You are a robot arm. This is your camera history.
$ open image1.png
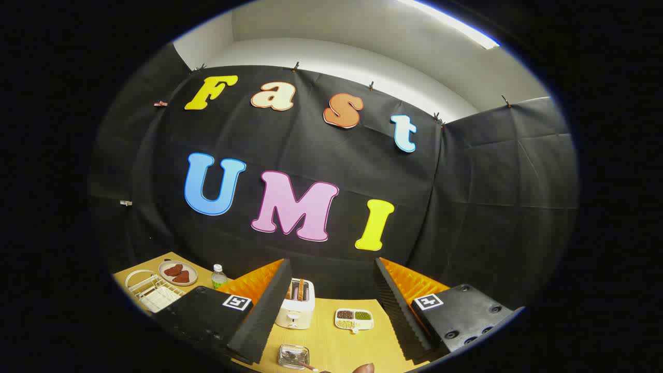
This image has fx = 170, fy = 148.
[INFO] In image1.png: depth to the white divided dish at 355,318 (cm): 47
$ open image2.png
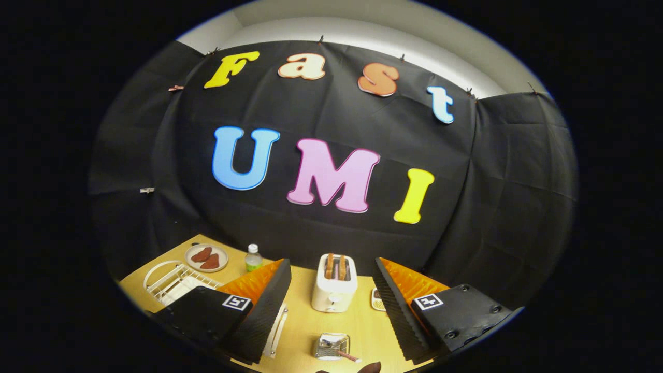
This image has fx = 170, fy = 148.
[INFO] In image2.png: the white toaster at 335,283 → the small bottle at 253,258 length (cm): 25
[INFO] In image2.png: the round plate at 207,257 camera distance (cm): 48
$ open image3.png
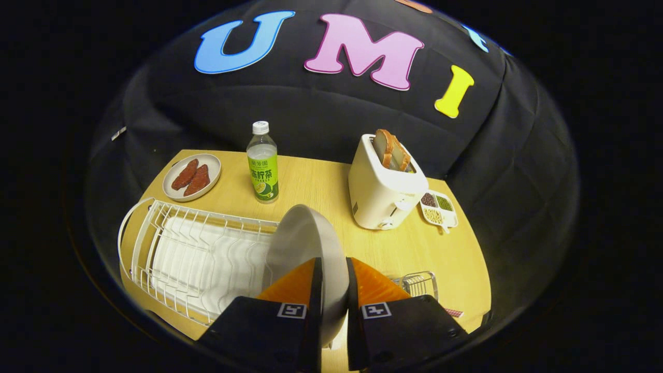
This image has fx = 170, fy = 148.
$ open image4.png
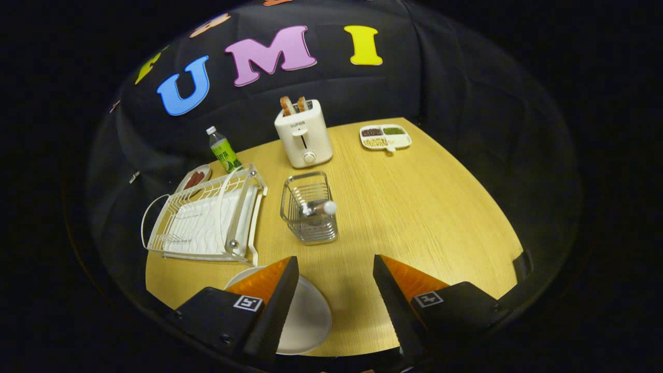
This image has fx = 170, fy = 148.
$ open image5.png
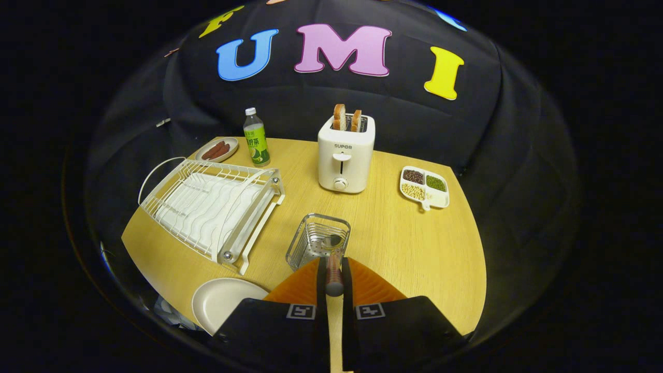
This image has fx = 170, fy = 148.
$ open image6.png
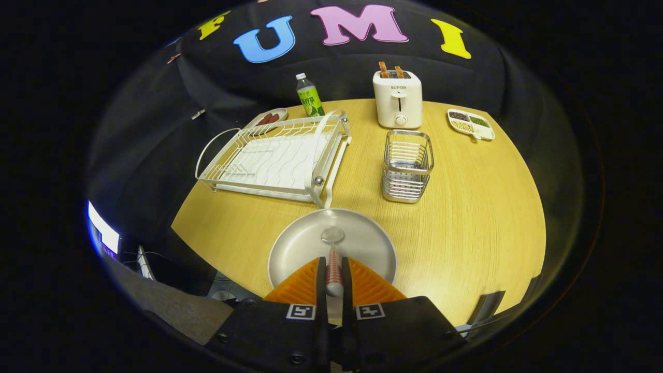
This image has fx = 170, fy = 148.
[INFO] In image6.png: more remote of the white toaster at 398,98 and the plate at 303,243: white toaster
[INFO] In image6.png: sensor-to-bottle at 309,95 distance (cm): 42
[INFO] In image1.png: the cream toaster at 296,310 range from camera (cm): 35
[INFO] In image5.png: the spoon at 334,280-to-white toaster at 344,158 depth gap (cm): 22
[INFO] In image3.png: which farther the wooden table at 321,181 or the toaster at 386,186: wooden table
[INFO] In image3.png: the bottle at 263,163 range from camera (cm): 28
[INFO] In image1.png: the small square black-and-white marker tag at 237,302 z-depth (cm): 6
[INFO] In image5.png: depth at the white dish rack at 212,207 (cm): 34
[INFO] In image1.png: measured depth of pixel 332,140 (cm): 76
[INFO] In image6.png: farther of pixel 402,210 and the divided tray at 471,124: divided tray at 471,124
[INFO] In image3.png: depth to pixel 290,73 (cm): 35
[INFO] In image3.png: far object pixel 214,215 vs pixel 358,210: pixel 358,210
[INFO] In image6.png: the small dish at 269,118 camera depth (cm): 62
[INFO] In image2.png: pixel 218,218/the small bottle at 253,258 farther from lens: pixel 218,218
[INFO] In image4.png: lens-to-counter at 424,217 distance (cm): 26
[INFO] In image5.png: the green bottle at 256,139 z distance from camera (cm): 41
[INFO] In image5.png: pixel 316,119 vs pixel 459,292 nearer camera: pixel 459,292
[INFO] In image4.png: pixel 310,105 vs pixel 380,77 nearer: pixel 310,105
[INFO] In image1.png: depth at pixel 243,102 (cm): 64
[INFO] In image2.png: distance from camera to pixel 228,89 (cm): 54
